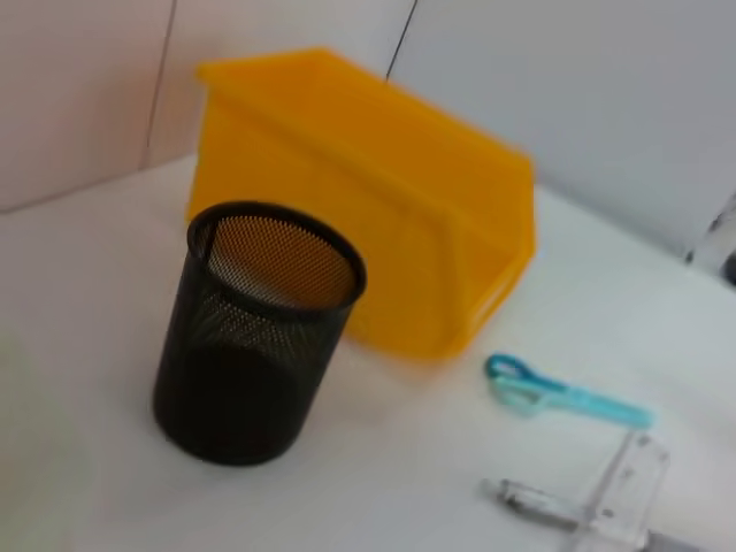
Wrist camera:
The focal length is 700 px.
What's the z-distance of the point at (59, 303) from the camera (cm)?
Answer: The point at (59, 303) lies at roughly 39.1 centimetres from the camera.
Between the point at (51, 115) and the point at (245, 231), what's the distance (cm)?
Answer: The straight-line distance between the point at (51, 115) and the point at (245, 231) is 16.6 centimetres.
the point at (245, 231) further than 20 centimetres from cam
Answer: Yep.
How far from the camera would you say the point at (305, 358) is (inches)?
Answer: The range from the camera to the point at (305, 358) is 12.3 inches.
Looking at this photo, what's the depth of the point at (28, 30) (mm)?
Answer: The camera sees the point at (28, 30) at a depth of 380 millimetres.
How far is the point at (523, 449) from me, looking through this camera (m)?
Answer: The point at (523, 449) lies at roughly 0.424 metres from the camera.
